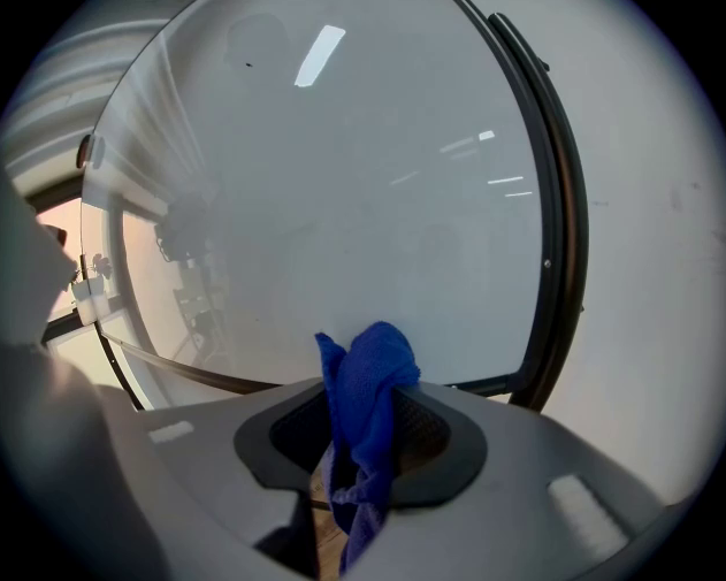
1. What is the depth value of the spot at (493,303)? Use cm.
about 9.1 cm
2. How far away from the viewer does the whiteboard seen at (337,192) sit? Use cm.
about 8.4 cm
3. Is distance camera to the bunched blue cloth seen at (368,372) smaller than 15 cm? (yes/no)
yes
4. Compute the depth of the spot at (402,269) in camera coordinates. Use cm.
about 9.1 cm
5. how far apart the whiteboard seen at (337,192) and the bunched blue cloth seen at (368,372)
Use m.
about 0.093 m
